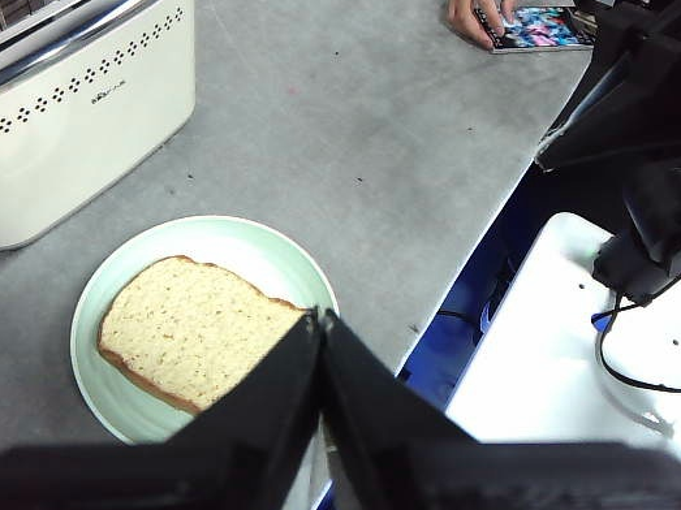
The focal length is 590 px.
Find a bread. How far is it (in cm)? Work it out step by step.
Position in the image: (189, 325)
Opposite edges: (156, 396), (228, 271)
Apparent size = sqrt((228 - 156)**2 + (396 - 271)**2) = 144 px
Real size ~ 11.2 cm
Depth = focal length * real size / apparent size = 590 * 11.2 / 144 = 45.9 cm
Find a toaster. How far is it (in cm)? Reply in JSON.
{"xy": [39, 90], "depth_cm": 37.9}
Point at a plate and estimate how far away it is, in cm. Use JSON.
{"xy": [253, 250], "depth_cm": 51.0}
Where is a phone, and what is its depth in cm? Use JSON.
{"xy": [539, 29], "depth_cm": 77.8}
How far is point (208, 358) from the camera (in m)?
0.439
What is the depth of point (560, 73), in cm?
73.8
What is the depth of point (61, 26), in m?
0.381
